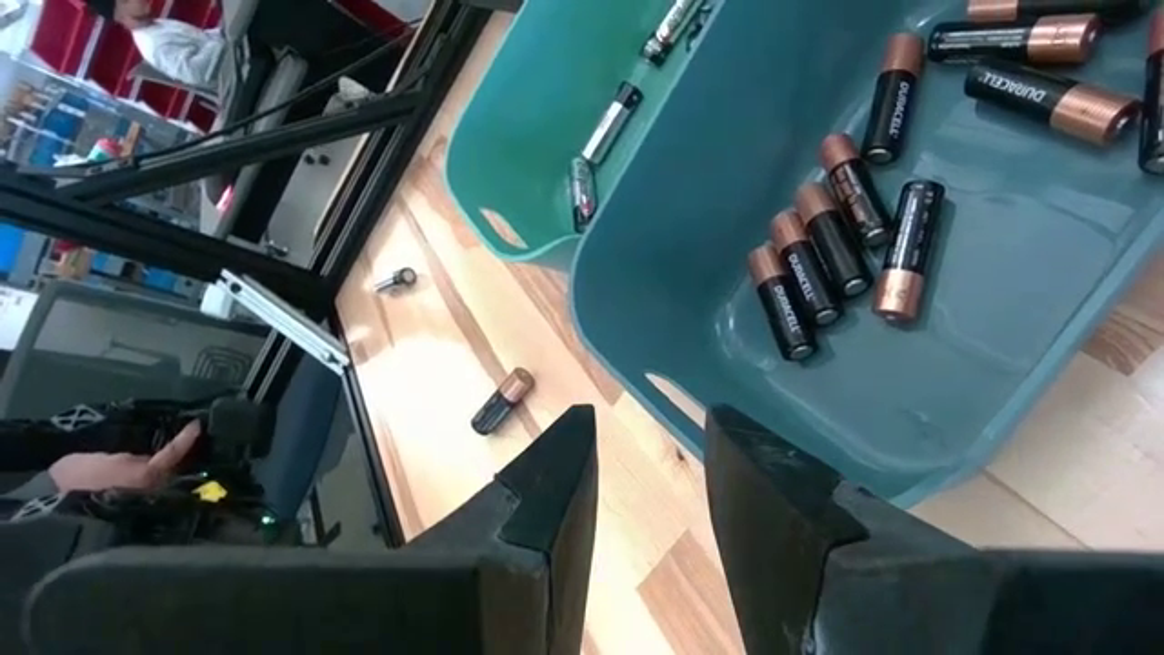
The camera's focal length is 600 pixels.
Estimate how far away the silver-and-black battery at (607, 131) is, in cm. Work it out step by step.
Actual size ~ 4.9 cm
Endpoints: (591, 160), (634, 86)
Size in pixels = sqrt((634 - 591)**2 + (160 - 86)**2) = 86 px
Depth = focal length * actual size / size in pixels = 600 * 4.9 / 86 = 34.2 cm
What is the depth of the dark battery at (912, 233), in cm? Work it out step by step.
Actual size ~ 5.0 cm
Endpoints: (893, 320), (924, 180)
Size in pixels = sqrt((924 - 893)**2 + (320 - 180)**2) = 143 px
Depth = focal length * actual size / size in pixels = 600 * 5.0 / 143 = 21.0 cm
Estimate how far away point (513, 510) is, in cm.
6.8
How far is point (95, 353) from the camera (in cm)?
178.0
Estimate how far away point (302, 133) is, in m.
0.534
